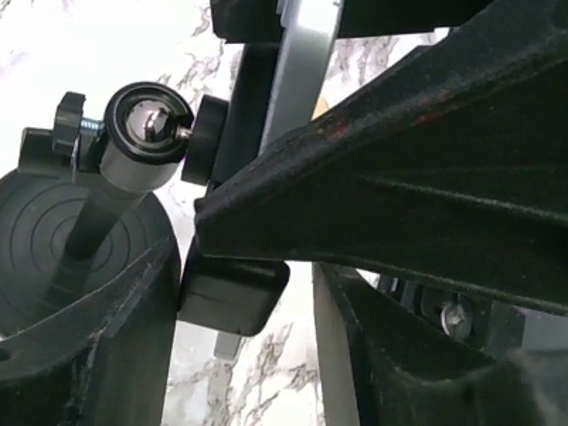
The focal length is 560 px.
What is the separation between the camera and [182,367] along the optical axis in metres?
0.33

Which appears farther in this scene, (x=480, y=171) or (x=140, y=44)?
(x=140, y=44)

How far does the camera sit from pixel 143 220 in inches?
13.04

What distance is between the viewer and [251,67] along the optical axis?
0.16 meters

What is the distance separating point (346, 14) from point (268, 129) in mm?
79

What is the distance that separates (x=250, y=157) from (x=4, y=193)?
20.6 cm

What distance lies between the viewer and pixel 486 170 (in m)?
0.10

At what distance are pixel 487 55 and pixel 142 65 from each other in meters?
0.33

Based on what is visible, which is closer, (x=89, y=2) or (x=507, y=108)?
(x=507, y=108)

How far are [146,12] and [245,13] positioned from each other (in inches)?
10.00

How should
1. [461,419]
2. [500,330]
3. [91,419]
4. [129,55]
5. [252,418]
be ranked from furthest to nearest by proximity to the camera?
1. [500,330]
2. [129,55]
3. [252,418]
4. [91,419]
5. [461,419]

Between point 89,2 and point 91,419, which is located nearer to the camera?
point 91,419

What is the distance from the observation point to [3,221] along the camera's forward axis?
0.29 metres

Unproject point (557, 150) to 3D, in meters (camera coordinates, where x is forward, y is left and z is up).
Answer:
(0.092, -0.045, 0.010)

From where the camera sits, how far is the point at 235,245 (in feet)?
0.36

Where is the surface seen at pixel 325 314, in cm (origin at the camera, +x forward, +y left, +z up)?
(11.3, -0.8, -2.0)

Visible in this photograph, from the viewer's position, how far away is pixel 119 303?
100 millimetres

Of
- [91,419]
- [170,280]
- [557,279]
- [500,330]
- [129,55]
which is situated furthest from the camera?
[500,330]

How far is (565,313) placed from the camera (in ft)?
0.35

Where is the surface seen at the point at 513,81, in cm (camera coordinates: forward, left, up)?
(7.2, -3.0, 1.7)

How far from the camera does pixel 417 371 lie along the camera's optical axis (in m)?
0.07

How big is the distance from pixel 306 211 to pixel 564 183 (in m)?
0.04
